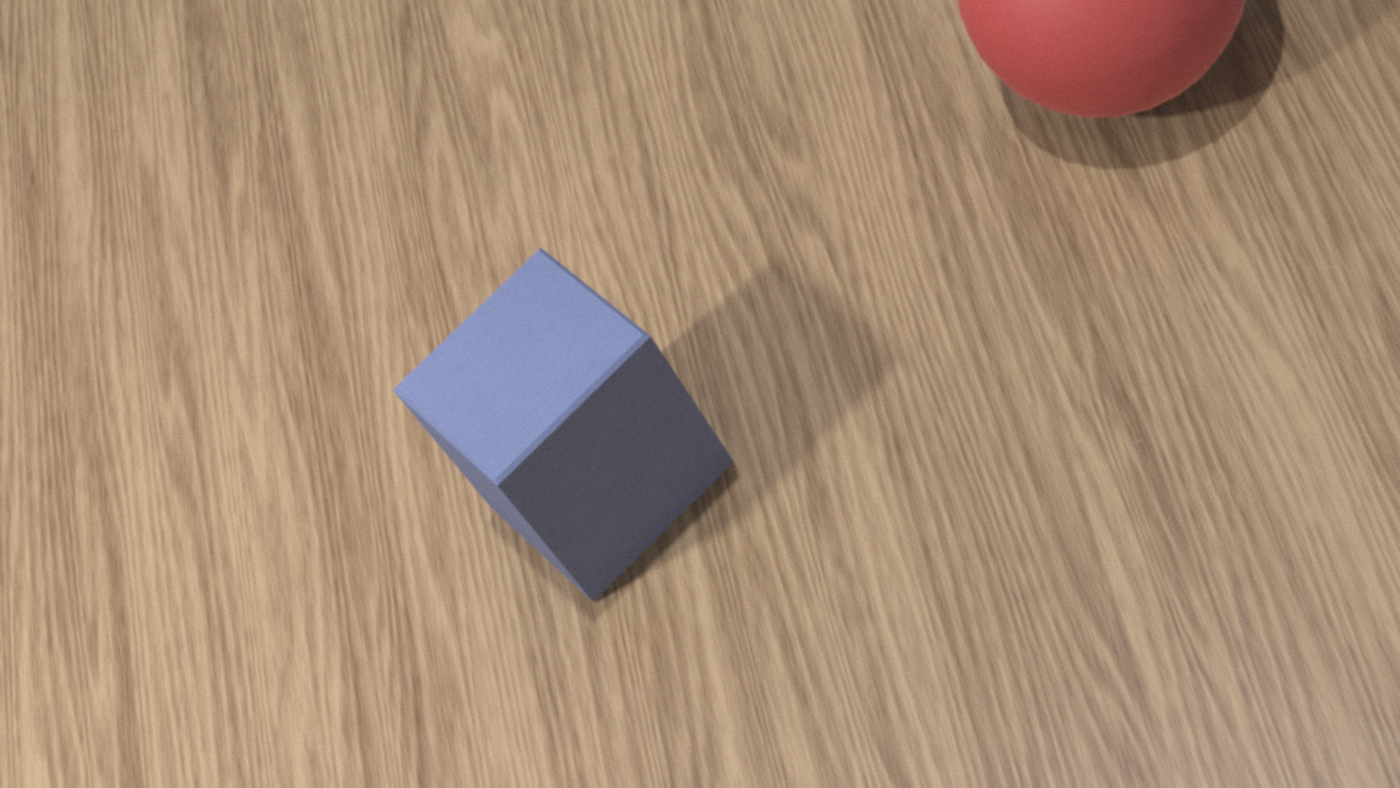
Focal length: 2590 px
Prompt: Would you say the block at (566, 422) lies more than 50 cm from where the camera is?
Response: Yes.

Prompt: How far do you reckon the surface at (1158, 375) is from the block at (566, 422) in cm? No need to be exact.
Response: 17

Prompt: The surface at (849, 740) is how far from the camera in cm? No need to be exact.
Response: 69

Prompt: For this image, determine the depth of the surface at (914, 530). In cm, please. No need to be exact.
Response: 72

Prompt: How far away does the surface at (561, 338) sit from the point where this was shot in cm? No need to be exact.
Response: 71

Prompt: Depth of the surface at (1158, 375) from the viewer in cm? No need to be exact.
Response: 72

